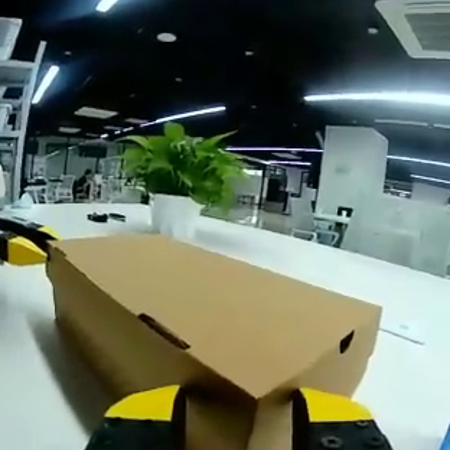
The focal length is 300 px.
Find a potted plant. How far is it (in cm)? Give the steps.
Pixel: (188, 173)
Edge pixels: (145, 191), (240, 159)
Span in pixels = sqrt((240 - 145)^2 + (191 - 159)^2) = 100 px
Actual span: about 27.8 cm
Distance = focal length * actual span / span in pixels = 300 * 27.8 / 100 = 83.4 cm
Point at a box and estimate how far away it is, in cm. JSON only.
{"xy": [159, 310], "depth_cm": 15.1}
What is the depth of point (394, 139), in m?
4.704
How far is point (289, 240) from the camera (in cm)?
110.8
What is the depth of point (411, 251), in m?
0.982
